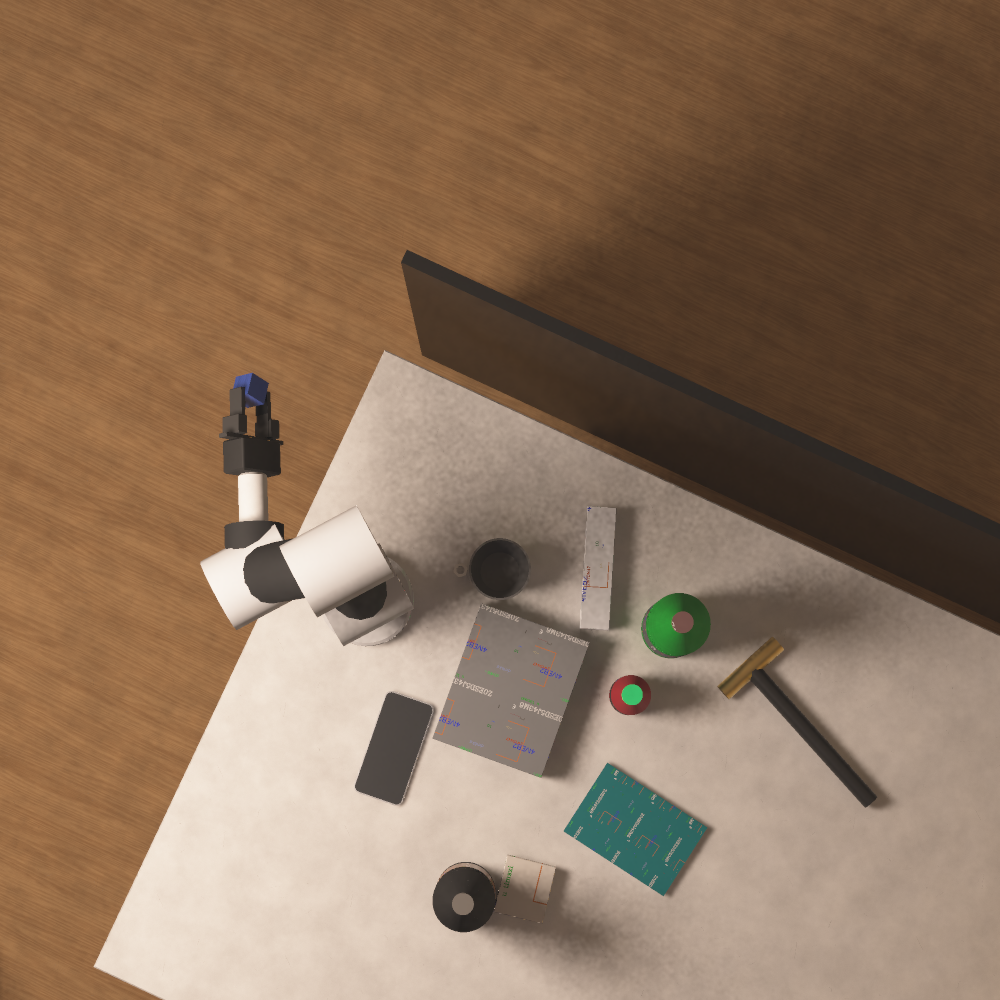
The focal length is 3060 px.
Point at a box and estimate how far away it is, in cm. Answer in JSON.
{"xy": [524, 889], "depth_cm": 449.9}
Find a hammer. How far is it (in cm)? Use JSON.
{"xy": [793, 716], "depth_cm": 451.9}
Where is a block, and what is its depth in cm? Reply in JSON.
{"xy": [252, 389], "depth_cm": 420.8}
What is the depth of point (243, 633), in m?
5.411
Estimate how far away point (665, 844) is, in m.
4.520
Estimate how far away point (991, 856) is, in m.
4.529
